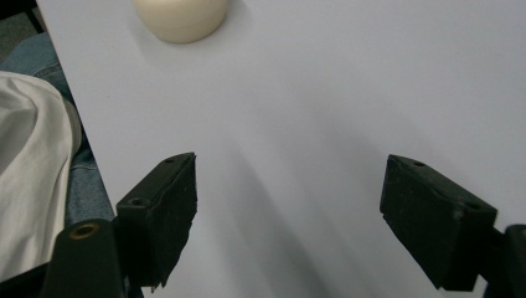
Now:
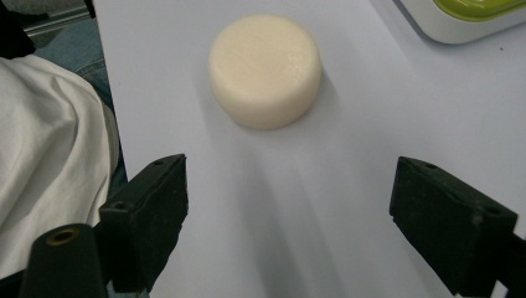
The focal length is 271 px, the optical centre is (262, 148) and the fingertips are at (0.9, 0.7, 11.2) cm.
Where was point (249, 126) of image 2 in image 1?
[175, 40]
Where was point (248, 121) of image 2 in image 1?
[171, 28]
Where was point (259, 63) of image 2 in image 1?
out of view
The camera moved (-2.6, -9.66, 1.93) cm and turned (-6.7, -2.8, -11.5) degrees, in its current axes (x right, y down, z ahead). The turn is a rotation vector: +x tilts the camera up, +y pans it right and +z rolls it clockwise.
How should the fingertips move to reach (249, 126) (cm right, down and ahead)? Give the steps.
In image 1: (175, 40)
Lens distortion: small
Corrected for the turn = (175, 40) rotated by (6.7, 2.8, 11.5) degrees = (212, -12)
Parallax in y = -12 - 126 = -138 px
Pixels from centre = -12 - 148 = -160 px
Depth = (focal length * move down - pixels from centre * move ahead) / parallax = (271 * (-9.66) - (-160) * 1.93) / (-138) = (-2617.86 - (-308.8)) / (-138) = -2309.06 / (-138) = 16.7 cm
Right of the camera = (x - centre x) * depth / focal length = (249 - 262) * 16.7 / 271 = -0.8 cm
Down from the camera = (y - centre y) * depth / focal length = (126 - 148) * 16.7 / 271 = -1.4 cm
Offset = (right, down, depth) - fingertips = (-0.8, -1.4, 16.7) - (0.9, 0.7, 11.2) = (-1.7, -2.1, 5.5) cm
Would closing now pinch that exact spot? no
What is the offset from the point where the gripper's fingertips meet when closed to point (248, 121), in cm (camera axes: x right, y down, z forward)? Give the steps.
In image 1: (171, 28)
Lens distortion: small
Corrected for the turn = (171, 28) rotated by (6.7, 2.8, 11.5) degrees = (210, -26)
Parallax in y = -26 - 121 = -147 px
Pixels from centre = -26 - 148 = -174 px
Depth = (focal length * move down - pixels from centre * move ahead) / parallax = (271 * (-9.66) - (-174) * 1.93) / (-147) = (-2617.86 - (-335.82)) / (-147) = -2282.04 / (-147) = 15.5 cm
Right of the camera = (x - centre x) * depth / focal length = (248 - 262) * 15.5 / 271 = -0.8 cm
Down from the camera = (y - centre y) * depth / focal length = (121 - 148) * 15.5 / 271 = -1.5 cm
Offset = (right, down, depth) - fingertips = (-0.8, -1.5, 15.5) - (0.9, 0.7, 11.2) = (-1.7, -2.2, 4.3) cm
Would closing now pinch that exact spot? no
